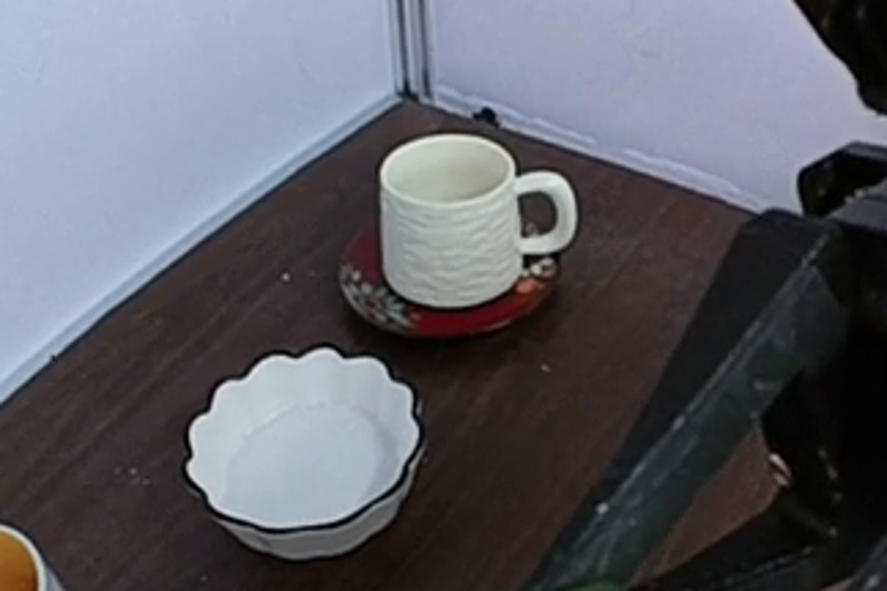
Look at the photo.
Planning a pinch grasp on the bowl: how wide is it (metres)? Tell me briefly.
Looks like 0.136 metres.
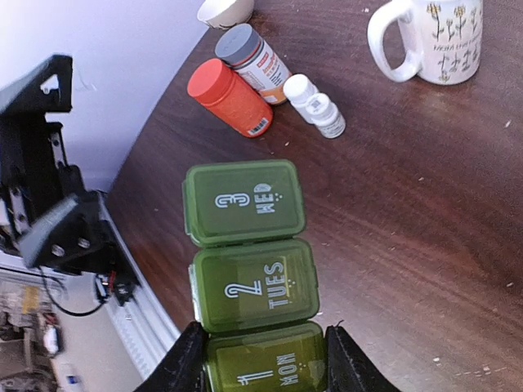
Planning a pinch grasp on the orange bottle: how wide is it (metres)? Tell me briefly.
Looks like 0.051 metres.
